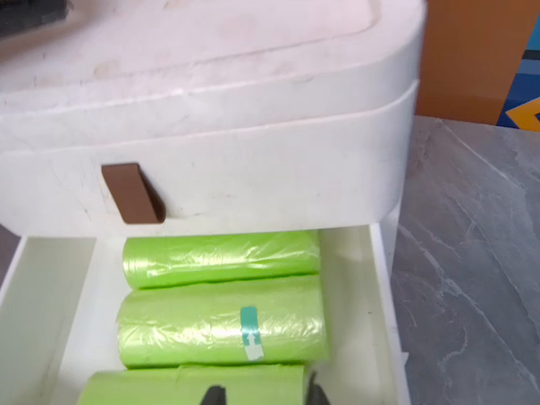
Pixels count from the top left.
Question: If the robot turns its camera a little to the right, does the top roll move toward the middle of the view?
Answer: no

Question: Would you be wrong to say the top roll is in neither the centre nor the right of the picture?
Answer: no

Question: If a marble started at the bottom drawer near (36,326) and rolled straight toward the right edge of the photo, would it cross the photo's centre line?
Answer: yes

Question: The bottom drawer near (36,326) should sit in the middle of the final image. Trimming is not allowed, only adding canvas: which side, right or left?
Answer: left

